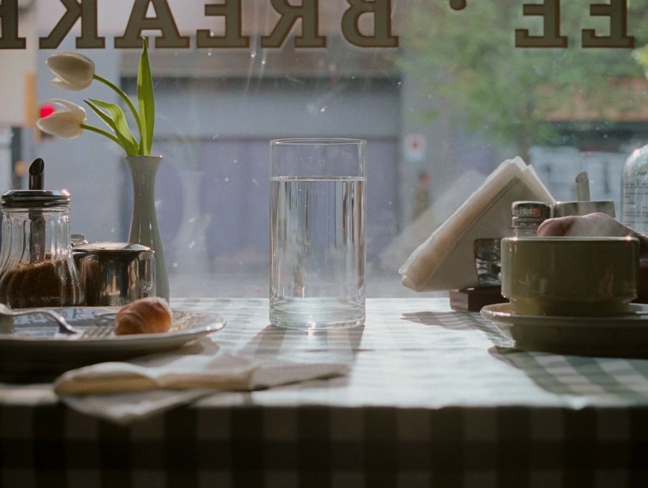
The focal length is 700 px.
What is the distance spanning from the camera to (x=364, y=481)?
38cm

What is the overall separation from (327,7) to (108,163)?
0.52m

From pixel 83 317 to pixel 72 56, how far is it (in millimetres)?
374

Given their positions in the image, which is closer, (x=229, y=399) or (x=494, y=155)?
(x=229, y=399)

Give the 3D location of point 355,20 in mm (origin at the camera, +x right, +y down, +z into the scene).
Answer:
(55, -391, 1217)

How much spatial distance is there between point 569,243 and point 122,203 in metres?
1.05

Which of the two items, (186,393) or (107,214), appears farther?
(107,214)

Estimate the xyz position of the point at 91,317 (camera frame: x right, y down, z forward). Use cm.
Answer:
(-20, 6, 61)

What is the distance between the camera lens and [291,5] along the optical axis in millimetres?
1216

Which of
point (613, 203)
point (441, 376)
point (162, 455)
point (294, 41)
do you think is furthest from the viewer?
point (294, 41)

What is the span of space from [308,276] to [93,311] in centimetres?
20

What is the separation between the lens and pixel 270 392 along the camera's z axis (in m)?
0.41

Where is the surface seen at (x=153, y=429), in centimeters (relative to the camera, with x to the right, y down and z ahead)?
(-9, 10, 38)

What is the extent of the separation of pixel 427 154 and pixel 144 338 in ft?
3.43

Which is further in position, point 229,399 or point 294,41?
point 294,41

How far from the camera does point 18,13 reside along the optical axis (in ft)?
4.03

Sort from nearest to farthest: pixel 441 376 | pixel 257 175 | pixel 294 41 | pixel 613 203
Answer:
pixel 441 376, pixel 613 203, pixel 294 41, pixel 257 175

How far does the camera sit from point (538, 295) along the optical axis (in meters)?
0.54

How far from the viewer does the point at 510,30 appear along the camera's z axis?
137 cm

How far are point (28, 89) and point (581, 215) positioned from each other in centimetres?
105

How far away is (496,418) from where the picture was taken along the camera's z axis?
1.26 feet

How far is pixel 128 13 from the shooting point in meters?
1.25

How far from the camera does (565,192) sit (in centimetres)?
136
